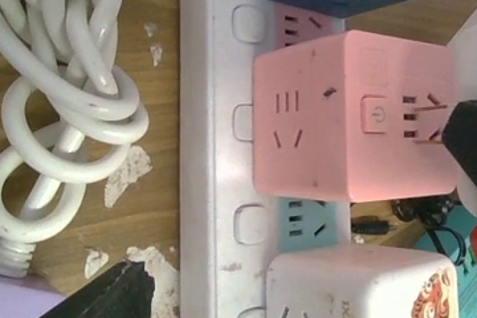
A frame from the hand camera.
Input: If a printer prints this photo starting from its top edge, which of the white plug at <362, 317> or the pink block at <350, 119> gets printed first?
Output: the pink block
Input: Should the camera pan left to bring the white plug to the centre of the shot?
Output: no
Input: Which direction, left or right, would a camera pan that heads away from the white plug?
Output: left
